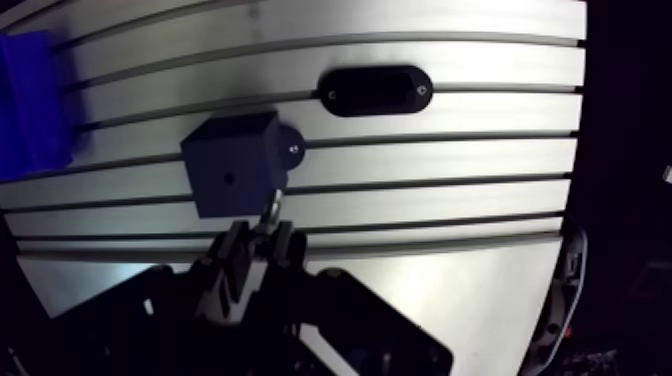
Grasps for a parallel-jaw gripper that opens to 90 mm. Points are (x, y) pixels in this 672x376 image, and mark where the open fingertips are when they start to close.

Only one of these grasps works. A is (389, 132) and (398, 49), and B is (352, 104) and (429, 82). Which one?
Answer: A

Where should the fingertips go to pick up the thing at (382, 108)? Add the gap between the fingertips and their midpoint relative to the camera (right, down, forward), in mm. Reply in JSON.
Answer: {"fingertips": [[373, 128], [408, 57]], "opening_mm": 75, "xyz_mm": [54, -96, 339]}

